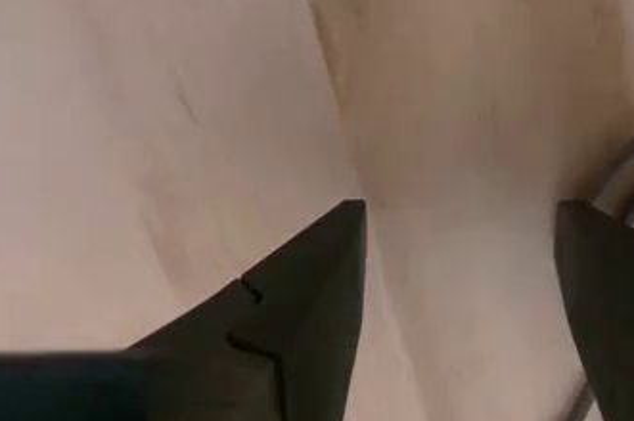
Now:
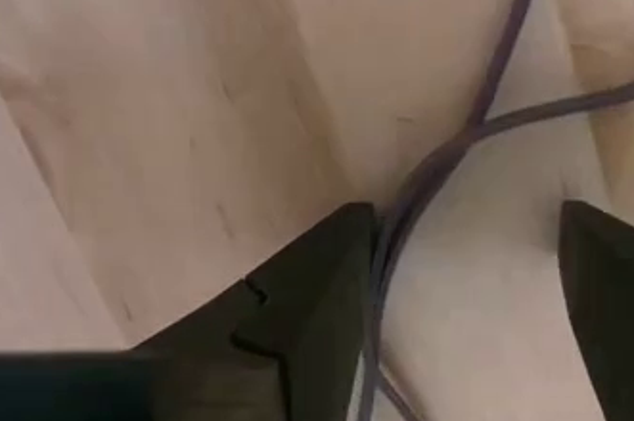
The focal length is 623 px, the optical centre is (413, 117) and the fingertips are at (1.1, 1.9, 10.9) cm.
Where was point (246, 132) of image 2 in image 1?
[536, 35]
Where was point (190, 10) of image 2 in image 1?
out of view
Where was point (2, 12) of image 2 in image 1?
out of view
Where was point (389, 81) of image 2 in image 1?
out of view
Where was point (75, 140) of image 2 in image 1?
[365, 26]
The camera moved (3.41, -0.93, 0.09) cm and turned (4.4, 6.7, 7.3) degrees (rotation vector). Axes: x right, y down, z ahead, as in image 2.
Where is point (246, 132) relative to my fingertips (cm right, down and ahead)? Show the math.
In image 1: (536, 35)
Lens distortion: small
Without the rotation = (536, 35) rotated by (-4.4, -6.7, -7.3) degrees = (453, 74)
Shift in x = 453 - 246 = 207 px
Pixels from centre = 453 - 413 = 40 px
Depth = (focal length · move right - pixels from centre · move ahead) / shift = (623 · 3.41 - 40 · 0.09) / 207 = (2124.43 - 3.6) / 207 = 2120.83 / 207 = 10.2 cm
Right of the camera = (x - centre x) · depth / focal length = (246 - 413) · 10.2 / 623 = -2.7 cm
Down from the camera = (y - centre y) · depth / focal length = (132 - 117) · 10.2 / 623 = 0.2 cm
Offset = (right, down, depth) - fingertips = (-2.7, 0.2, 10.2) - (1.1, 1.9, 10.9) = (-3.8, -1.7, -0.7) cm
Between the fingers? maybe
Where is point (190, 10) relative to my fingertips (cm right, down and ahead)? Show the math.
In image 1: out of view, so can't triangulate
Estimated depth ≈ 9.7 cm
Right of the camera = (x - centre x) · depth / focal length = (190 - 413) · 9.7 / 623 = -3.5 cm
Down from the camera = (y - centre y) · depth / focal length = (10 - 117) · 9.7 / 623 = -1.7 cm
Offset = (right, down, depth) - fingertips = (-3.5, -1.7, 9.7) - (1.1, 1.9, 10.9) = (-4.6, -3.6, -1.2) cm
Between the fingers? no
